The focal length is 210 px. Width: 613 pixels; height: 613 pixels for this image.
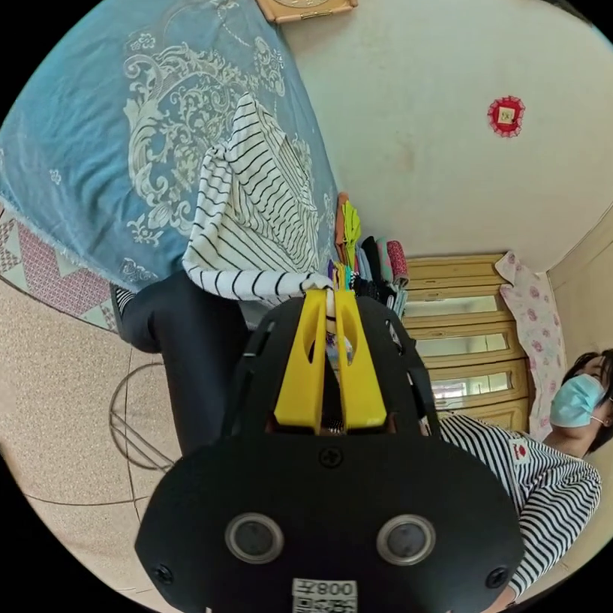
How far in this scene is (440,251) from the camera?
2.35 metres

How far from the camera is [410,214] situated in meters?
1.84

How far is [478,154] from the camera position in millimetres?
1023

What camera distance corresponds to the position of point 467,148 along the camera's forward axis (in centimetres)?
101.0

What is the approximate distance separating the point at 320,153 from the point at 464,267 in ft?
7.68

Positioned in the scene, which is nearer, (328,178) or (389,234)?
(328,178)

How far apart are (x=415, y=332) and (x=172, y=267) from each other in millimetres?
2551

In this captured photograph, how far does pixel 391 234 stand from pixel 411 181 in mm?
766

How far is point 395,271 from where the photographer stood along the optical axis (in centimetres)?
194.8

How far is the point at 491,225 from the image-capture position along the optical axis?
1.70 meters

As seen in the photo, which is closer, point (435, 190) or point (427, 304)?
point (435, 190)

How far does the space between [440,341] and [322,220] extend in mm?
2035

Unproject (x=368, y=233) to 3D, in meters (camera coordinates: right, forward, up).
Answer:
(0.674, 2.175, 0.808)

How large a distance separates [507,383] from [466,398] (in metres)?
0.58

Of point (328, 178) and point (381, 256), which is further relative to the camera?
point (381, 256)

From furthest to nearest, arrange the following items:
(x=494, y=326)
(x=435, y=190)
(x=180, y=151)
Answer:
(x=494, y=326)
(x=435, y=190)
(x=180, y=151)

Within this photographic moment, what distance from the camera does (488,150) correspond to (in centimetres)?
94.5

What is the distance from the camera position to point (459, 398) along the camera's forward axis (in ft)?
6.05

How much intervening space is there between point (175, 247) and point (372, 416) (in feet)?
1.40

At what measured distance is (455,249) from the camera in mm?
2268

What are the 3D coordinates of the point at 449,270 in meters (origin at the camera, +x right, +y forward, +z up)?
(1.861, 2.326, 0.464)

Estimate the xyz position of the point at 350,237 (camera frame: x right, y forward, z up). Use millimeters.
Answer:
(318, 1483, 512)

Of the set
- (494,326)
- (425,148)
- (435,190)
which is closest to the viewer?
(425,148)
